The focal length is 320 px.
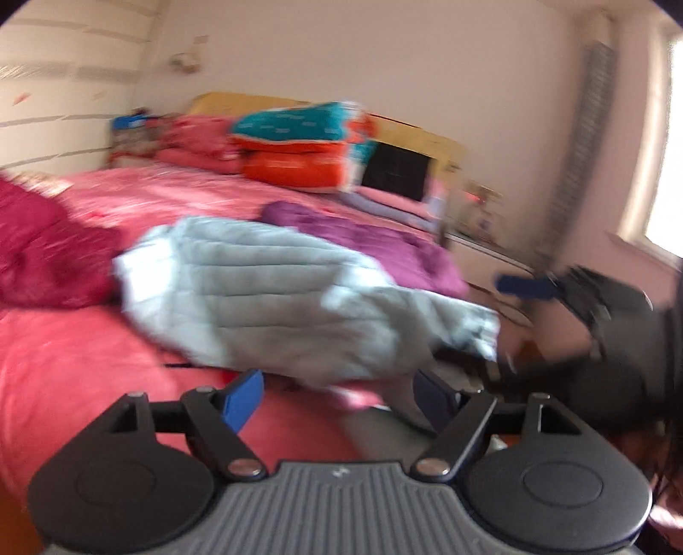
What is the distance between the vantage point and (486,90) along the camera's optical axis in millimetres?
1502

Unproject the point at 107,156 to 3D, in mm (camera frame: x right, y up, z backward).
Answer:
(-2002, 1238, -2010)

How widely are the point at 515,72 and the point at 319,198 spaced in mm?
1527

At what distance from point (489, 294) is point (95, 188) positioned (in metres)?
1.88

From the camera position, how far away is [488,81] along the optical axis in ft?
4.83

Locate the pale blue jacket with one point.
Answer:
(273, 299)

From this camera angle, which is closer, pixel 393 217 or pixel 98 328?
pixel 98 328

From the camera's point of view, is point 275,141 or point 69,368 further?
point 275,141

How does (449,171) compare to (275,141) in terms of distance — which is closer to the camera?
(275,141)

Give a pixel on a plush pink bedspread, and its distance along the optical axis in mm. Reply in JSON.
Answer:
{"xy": [77, 376], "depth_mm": 255}

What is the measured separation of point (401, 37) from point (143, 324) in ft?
7.04

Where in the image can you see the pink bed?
(64, 354)

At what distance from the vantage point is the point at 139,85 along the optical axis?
76.08 inches

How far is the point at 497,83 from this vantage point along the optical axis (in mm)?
1461

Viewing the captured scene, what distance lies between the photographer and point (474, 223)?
1.86 meters

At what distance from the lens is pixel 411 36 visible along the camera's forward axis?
1.47 m

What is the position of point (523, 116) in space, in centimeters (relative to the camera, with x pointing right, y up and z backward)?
(115.2, 114.3, -150.0)

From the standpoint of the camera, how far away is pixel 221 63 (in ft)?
5.88

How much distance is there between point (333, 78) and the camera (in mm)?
1710

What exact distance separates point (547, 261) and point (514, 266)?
11.75 inches
